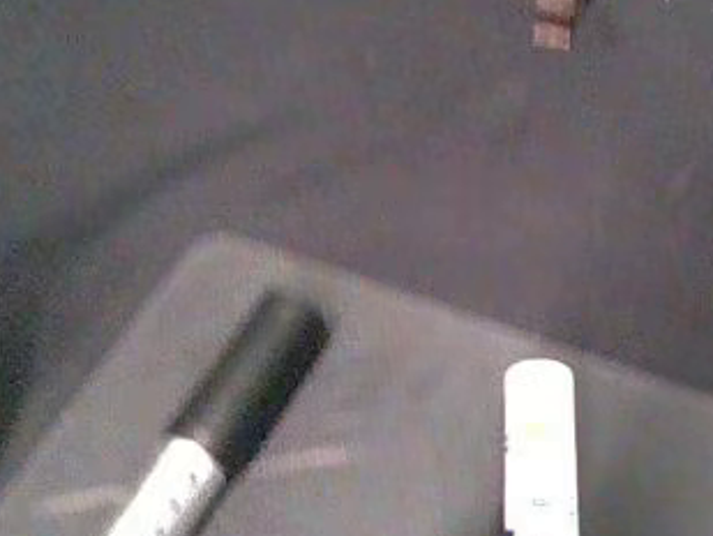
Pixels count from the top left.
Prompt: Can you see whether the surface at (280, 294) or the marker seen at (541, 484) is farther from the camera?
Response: surface at (280, 294)

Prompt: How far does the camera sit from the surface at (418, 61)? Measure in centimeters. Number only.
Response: 31.1

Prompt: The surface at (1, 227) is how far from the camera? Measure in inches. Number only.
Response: 11.2

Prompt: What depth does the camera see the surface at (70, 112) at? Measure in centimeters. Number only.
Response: 31.2

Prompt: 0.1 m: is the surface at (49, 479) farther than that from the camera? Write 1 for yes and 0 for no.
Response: 1

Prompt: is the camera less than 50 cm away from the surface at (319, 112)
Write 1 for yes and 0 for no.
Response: 1

